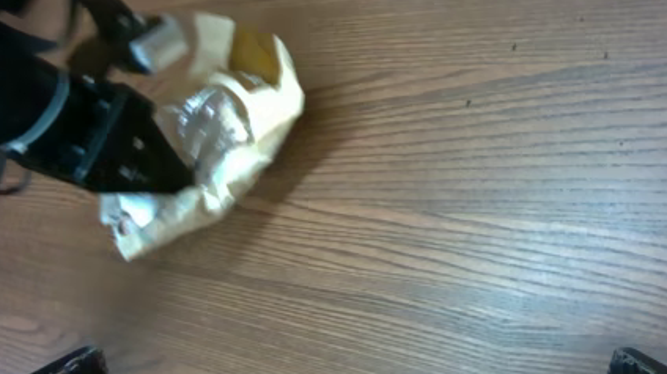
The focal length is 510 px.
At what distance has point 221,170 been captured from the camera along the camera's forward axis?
430 mm

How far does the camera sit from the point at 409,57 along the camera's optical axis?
0.439 metres

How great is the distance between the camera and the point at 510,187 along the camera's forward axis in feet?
1.247

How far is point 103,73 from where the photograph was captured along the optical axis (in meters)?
0.352

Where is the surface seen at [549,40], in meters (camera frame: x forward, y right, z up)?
(0.388, 0.168, 0.114)

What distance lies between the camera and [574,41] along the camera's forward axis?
0.379m

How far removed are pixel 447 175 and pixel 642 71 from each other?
157 mm

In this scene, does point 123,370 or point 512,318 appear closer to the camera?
point 512,318

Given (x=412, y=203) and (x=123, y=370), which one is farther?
(x=123, y=370)

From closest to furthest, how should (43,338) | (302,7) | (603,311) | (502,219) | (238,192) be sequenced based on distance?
(603,311) → (502,219) → (238,192) → (302,7) → (43,338)

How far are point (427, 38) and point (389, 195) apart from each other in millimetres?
139

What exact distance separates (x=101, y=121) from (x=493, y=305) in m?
0.295

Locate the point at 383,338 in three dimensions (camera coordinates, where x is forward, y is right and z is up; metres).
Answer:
(0.403, 0.040, -0.120)

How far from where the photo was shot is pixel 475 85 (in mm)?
408

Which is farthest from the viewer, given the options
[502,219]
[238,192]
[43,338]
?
[43,338]

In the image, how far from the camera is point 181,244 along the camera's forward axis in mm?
514

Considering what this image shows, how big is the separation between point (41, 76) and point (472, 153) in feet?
0.977

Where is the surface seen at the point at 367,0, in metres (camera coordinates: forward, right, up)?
(0.470, 0.032, 0.172)

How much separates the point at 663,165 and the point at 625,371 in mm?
308

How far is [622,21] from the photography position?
0.366 metres

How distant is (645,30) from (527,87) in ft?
0.292

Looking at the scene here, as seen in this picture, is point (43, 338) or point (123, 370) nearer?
point (123, 370)

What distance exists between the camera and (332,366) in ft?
1.370
